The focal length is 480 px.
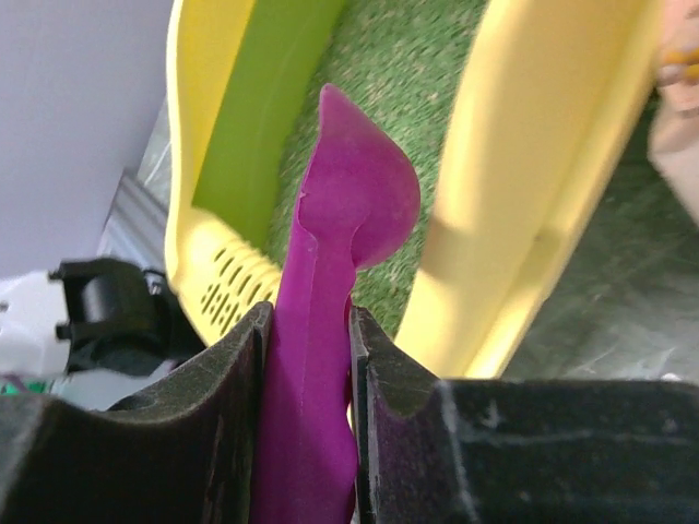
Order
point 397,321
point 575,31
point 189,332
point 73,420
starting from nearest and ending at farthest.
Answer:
point 73,420
point 575,31
point 397,321
point 189,332

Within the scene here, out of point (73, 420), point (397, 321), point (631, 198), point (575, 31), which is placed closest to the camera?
point (73, 420)

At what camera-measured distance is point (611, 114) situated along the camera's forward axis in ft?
0.614

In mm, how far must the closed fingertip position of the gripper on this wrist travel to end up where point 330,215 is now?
38

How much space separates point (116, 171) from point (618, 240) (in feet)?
1.949

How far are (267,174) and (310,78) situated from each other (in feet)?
0.292

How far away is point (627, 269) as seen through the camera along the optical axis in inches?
9.96

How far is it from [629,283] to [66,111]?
59.3 cm

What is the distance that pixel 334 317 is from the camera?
0.133 m

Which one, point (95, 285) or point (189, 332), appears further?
point (189, 332)

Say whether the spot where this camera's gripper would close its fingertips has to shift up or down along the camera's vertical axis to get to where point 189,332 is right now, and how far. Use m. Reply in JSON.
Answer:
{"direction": "down", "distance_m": 0.042}

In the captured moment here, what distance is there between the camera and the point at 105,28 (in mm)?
525

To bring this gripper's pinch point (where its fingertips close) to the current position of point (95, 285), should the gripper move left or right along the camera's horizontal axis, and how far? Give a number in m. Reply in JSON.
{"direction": "left", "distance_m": 0.181}

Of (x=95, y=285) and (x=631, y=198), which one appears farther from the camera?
(x=95, y=285)

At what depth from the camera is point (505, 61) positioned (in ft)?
0.512

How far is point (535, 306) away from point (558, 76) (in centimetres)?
9.0

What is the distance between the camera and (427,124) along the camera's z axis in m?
0.314

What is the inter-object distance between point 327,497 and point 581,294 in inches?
8.45

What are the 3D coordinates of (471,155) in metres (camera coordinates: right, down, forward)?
(0.042, -0.037, 0.166)

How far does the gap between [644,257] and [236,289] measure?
24.1 cm

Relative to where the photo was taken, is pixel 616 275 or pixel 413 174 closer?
pixel 413 174

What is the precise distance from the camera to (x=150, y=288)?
0.392 metres

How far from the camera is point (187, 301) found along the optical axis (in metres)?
0.342

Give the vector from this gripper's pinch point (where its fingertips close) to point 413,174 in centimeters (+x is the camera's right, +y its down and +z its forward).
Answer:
(3.6, -5.3, 4.0)

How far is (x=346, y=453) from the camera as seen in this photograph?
106mm

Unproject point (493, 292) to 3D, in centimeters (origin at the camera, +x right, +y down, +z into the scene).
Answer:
(5.9, 1.2, 19.7)

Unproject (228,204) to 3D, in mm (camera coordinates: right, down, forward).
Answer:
(-99, -47, 385)
